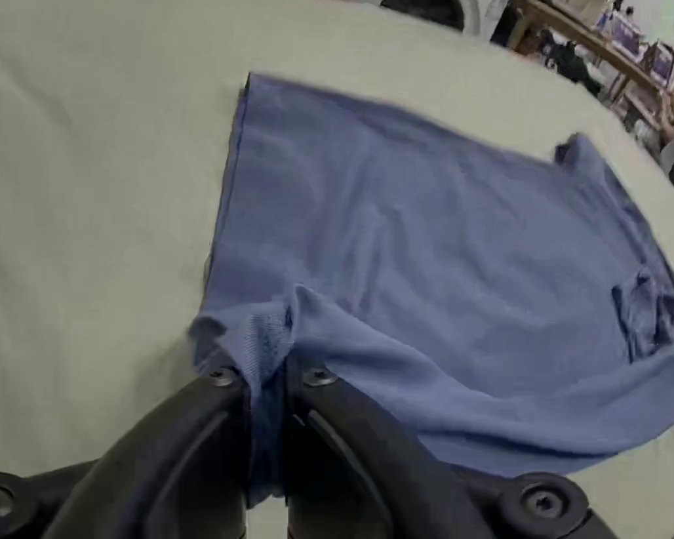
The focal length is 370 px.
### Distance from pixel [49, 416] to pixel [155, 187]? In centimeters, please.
17.3 cm.

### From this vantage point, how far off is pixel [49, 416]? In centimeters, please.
14.6 cm.

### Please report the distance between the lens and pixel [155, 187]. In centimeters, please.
24.5 cm.

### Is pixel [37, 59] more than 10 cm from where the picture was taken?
Yes.

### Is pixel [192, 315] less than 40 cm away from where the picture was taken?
Yes.

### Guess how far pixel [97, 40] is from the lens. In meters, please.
0.324 m.

